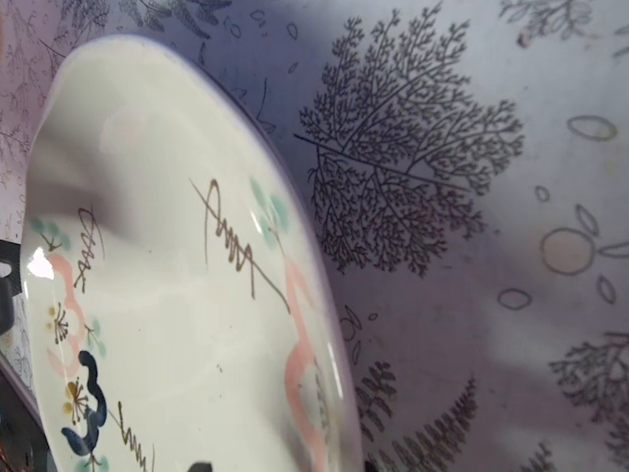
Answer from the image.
The plate located at (x=244, y=434) sits 13.5 centimeters from the camera.
Looking through the camera, the spot at pixel (x=535, y=455) is about 9.6 centimeters away.
The distance of the plate located at (x=244, y=434) from the spot at pixel (x=513, y=317) is about 8.9 centimeters.
Along the camera's viewing axis, the spot at pixel (x=513, y=317) is 9.6 centimeters out.
Measured in 3D, the distance from the spot at pixel (x=535, y=455) to the spot at pixel (x=349, y=323) is 5.2 centimeters.
Comparing how far the spot at pixel (x=438, y=309) and the spot at pixel (x=141, y=310) are from the camera, the farther is the spot at pixel (x=141, y=310).
